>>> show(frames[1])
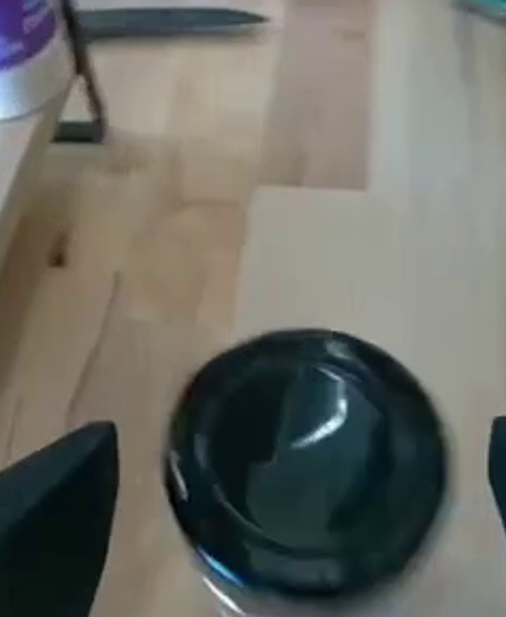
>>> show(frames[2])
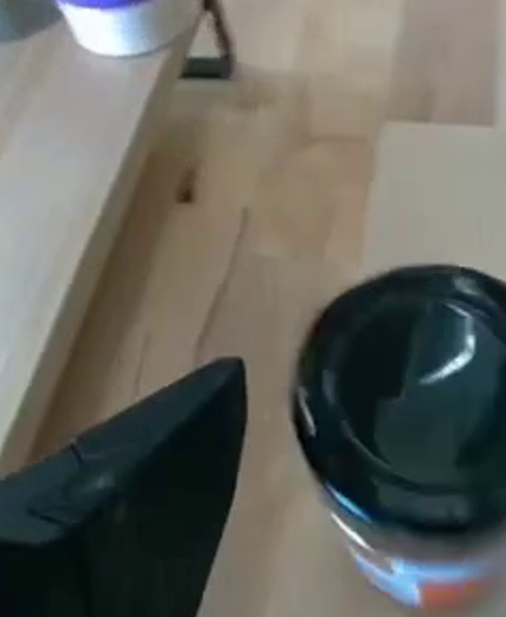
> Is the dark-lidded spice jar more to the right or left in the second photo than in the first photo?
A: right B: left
A
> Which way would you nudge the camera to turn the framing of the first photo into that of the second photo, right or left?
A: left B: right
A
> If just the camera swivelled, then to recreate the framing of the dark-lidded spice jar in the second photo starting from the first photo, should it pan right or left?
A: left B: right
A
